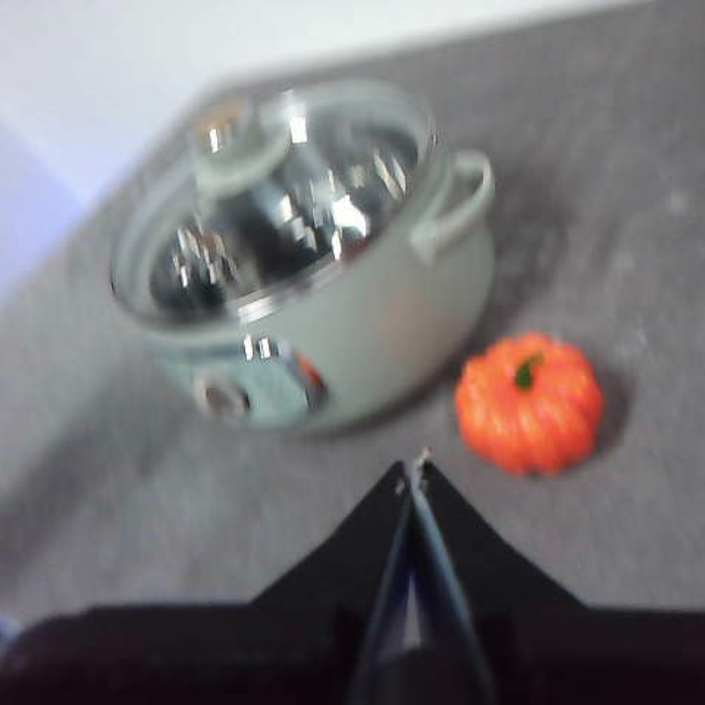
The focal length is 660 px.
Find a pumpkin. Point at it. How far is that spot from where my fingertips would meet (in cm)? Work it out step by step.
Where the fingertips would meet: at (412, 478), depth ≈ 13.4 cm
Pumpkin: at (529, 404), depth ≈ 35.4 cm
Ahead = object depth − fingertip depth = 35.4 − 13.4 = 22.0 cm
Right of the fingertips ≈ 6.3 cm
Down from the fingertips ≈ 0.3 cm
Distance = √(ahead² + right² + down²) = √(22.0² + 6.3² + 0.3²) = 22.9 cm
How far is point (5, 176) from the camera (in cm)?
115.1
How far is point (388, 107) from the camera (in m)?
0.445
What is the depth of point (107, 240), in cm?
82.1
